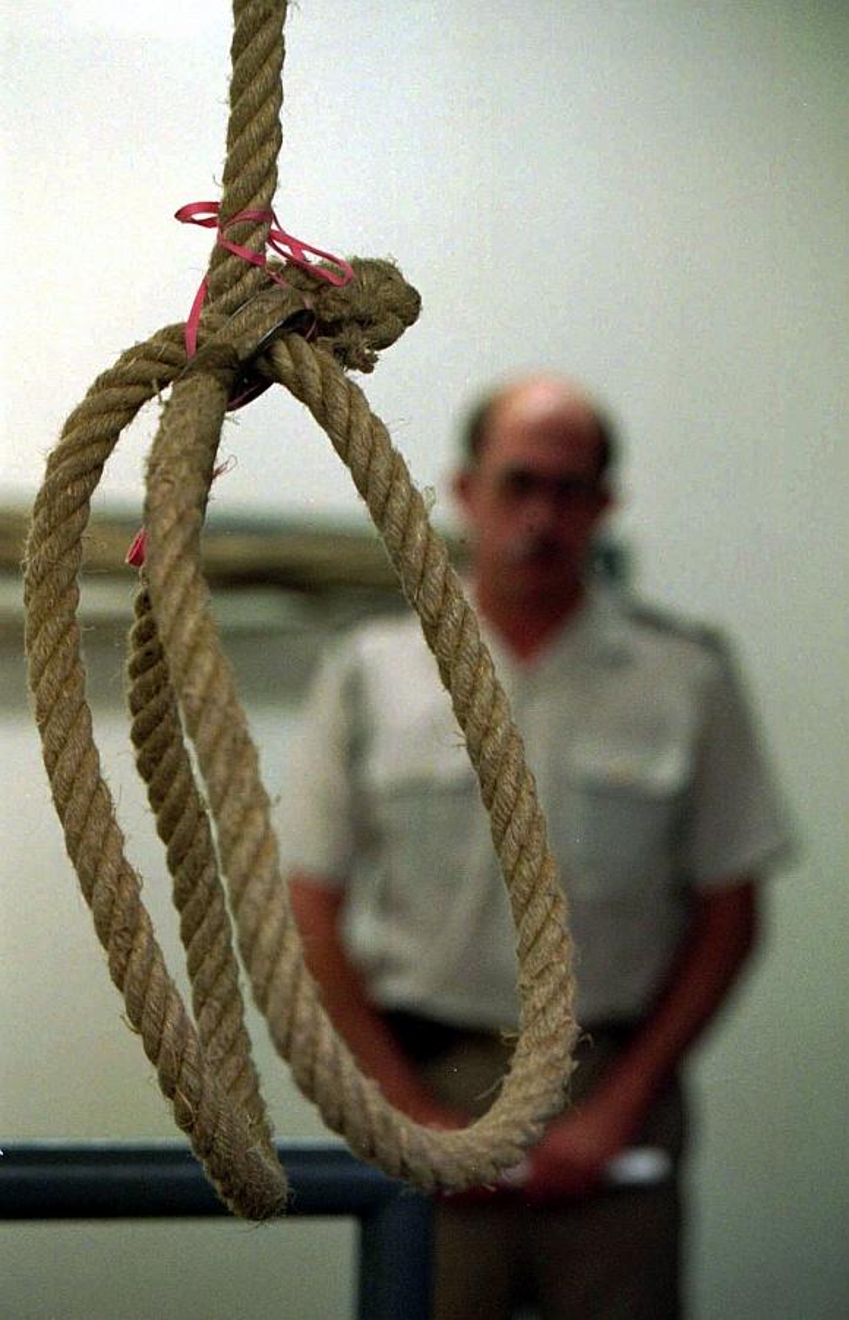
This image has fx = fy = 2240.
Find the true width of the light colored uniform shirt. 0.53 meters.
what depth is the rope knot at 1.23 meters.
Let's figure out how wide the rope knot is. 0.06 meters.
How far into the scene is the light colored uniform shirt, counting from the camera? 2.44 meters.
